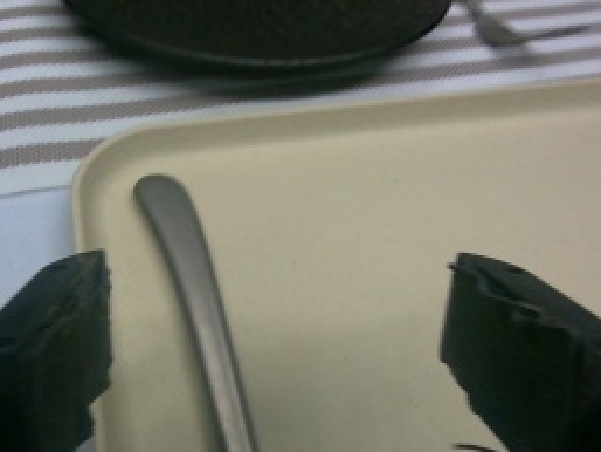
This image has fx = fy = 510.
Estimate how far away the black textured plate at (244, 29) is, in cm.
22.5
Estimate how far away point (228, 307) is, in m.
0.155
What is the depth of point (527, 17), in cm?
29.0
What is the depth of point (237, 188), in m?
0.186
